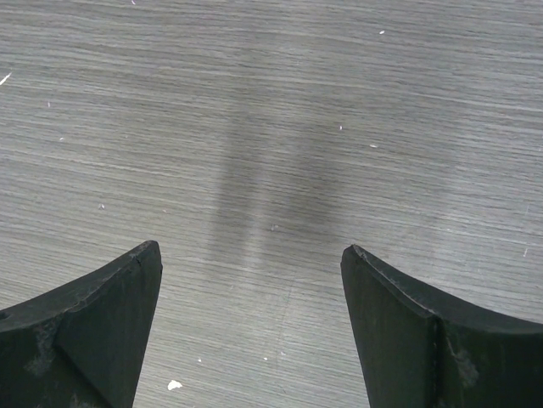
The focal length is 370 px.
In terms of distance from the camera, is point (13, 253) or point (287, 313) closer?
point (287, 313)

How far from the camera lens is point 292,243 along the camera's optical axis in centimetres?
22.8

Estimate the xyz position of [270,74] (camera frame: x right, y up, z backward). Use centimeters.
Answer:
(-0.1, 7.8, -22.2)

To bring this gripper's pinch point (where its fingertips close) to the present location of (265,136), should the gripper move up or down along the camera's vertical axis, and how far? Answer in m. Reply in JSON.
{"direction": "up", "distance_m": 0.061}

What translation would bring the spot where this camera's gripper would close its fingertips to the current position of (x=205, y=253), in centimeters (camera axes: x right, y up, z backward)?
(-3.4, -1.2, -8.7)

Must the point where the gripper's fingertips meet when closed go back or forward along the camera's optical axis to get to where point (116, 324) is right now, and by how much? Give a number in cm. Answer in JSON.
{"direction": "back", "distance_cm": 4.9}

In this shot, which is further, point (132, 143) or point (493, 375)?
point (132, 143)

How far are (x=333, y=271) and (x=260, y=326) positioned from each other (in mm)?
59

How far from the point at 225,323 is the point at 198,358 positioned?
0.032 m

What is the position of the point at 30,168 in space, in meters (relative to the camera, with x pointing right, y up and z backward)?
(-0.168, 0.025, -0.248)

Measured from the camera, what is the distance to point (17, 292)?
25.7 centimetres

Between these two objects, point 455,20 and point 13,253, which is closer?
point 455,20

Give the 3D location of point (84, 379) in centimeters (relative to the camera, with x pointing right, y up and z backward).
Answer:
(-4.3, -4.0, -8.1)

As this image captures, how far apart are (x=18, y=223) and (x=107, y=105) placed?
0.108 meters

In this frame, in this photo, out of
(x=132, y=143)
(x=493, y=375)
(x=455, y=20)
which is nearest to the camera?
(x=493, y=375)

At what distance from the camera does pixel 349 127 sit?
0.218m

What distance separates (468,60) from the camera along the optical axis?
8.15 inches

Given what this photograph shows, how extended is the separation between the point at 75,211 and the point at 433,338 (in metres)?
0.240

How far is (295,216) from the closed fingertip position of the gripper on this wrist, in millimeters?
82

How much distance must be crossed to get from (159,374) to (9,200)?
162mm

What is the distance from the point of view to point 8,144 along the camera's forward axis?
24.9cm

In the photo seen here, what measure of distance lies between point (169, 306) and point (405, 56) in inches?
8.34

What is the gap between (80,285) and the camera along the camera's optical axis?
0.096 m

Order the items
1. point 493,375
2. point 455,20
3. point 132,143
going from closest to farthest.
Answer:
point 493,375
point 455,20
point 132,143

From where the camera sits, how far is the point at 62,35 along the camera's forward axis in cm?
23.8

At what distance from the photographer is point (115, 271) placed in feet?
0.349

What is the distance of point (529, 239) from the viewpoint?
0.687 feet
